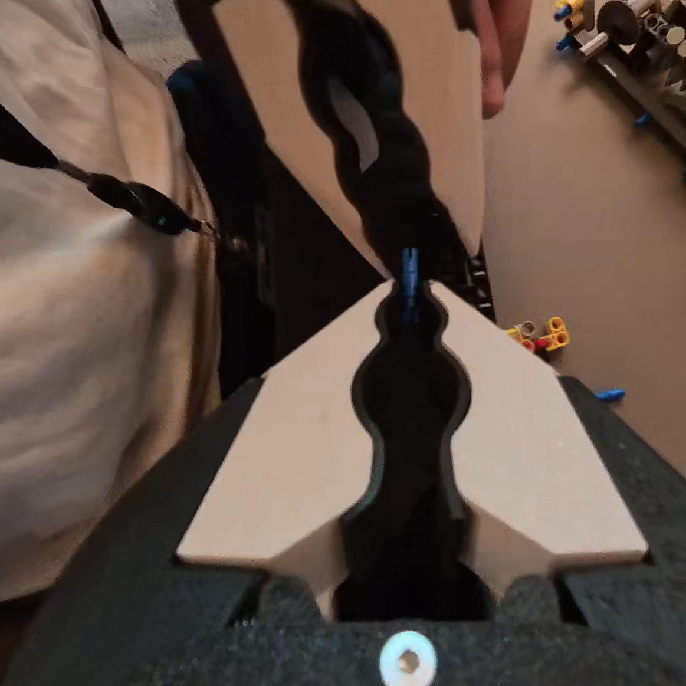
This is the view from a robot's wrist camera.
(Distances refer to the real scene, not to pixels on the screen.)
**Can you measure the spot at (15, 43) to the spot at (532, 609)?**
0.304 meters

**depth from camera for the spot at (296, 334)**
0.245 meters

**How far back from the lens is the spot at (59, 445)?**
0.236 meters

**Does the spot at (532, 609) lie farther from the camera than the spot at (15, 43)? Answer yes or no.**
no

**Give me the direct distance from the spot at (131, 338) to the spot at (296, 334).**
0.081 meters

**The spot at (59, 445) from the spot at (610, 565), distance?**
0.238 meters

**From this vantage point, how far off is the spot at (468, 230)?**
0.147 meters

